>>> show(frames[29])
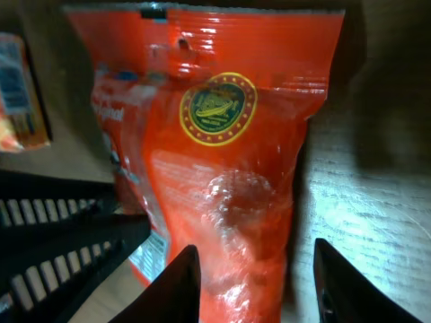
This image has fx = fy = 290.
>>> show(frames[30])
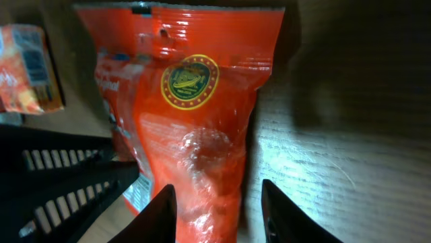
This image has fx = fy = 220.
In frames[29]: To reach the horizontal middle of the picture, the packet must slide right.
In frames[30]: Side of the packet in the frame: left.
